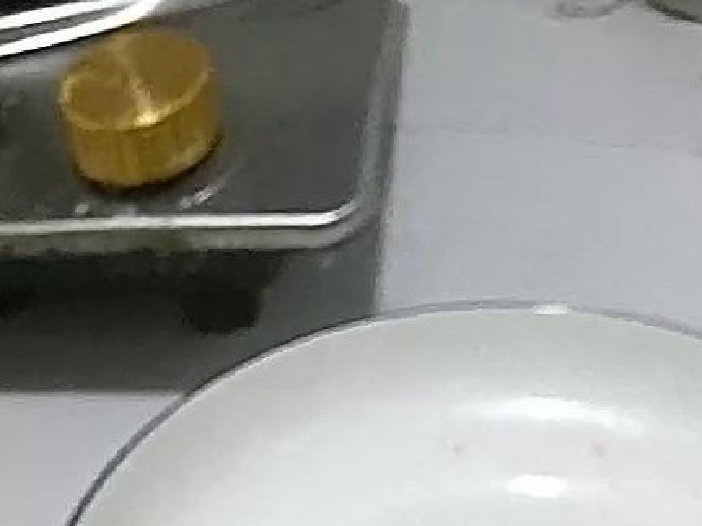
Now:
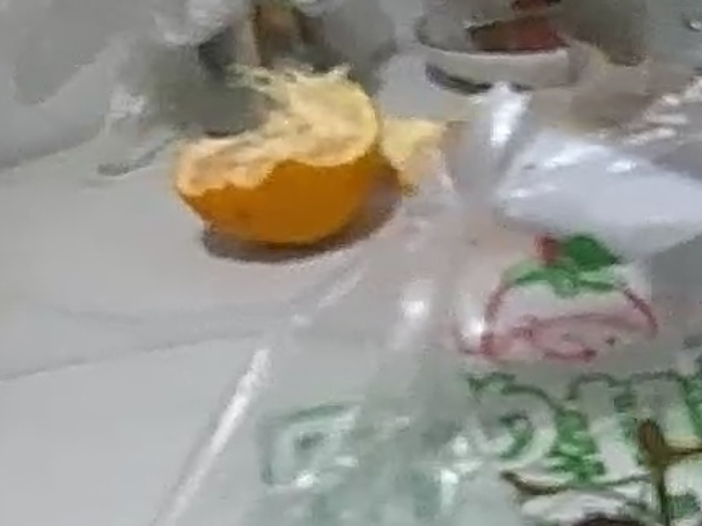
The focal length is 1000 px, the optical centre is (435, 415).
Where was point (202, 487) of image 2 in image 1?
out of view
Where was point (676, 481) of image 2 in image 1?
out of view
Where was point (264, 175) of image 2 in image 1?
out of view
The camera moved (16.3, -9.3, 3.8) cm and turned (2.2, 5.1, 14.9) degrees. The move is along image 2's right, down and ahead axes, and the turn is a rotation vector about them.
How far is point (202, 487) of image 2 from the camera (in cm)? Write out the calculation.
In image 1: out of view, so can't triangulate
Estimated depth ≈ 23.9 cm
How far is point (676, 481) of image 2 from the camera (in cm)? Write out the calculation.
In image 1: out of view, so can't triangulate
Estimated depth ≈ 28.2 cm
